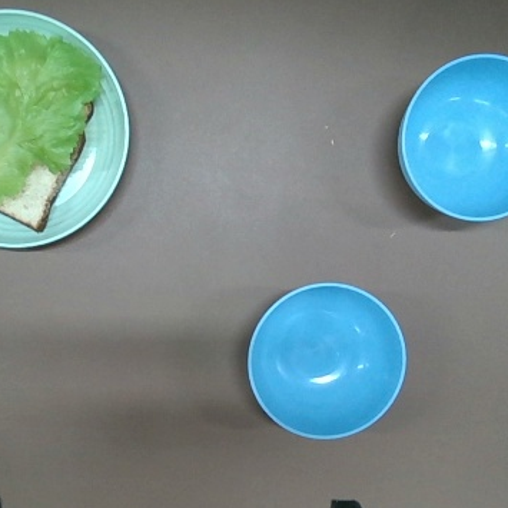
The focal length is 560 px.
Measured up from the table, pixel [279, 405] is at 3 cm.
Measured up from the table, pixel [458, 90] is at 3 cm.
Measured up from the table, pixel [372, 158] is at 0 cm.
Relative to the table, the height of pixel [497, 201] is 3 cm.
